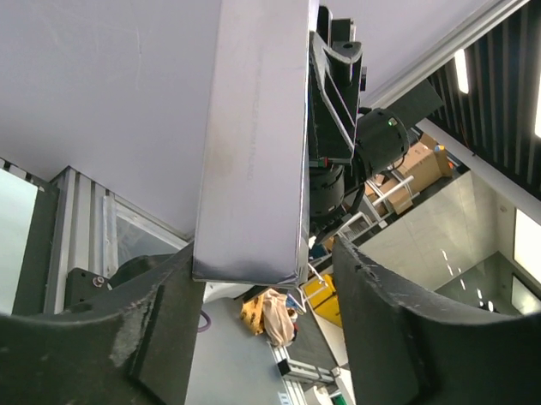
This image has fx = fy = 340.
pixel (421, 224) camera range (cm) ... 425.8
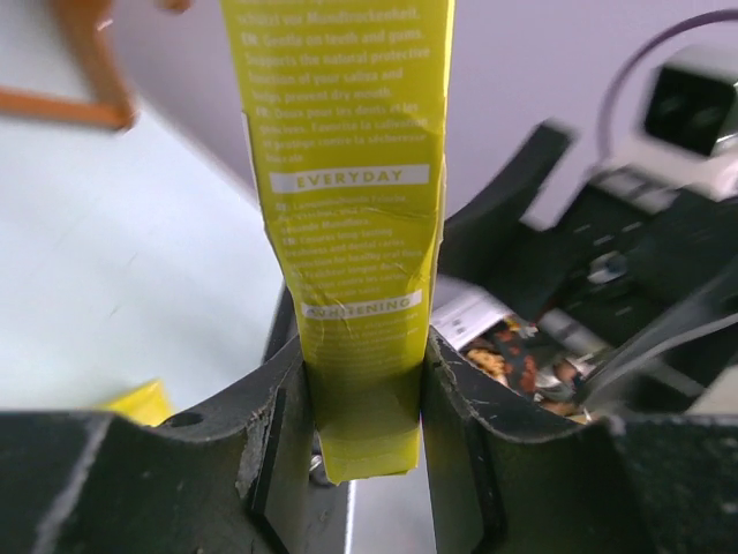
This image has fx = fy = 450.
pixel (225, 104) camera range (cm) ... 62.3
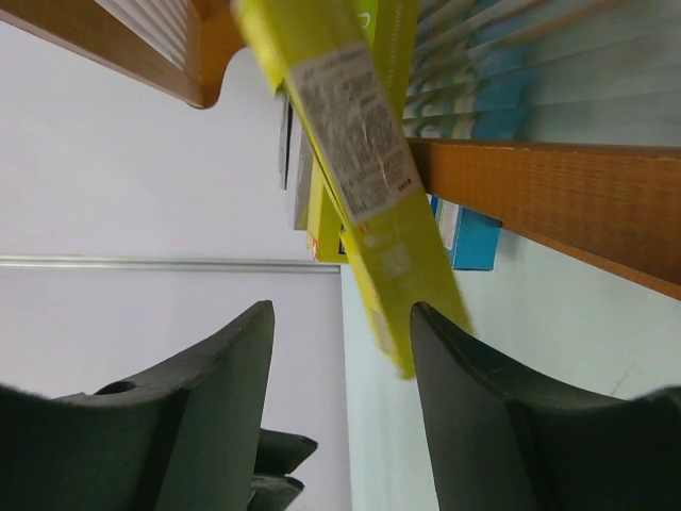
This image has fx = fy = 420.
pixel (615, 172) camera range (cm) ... 7.4
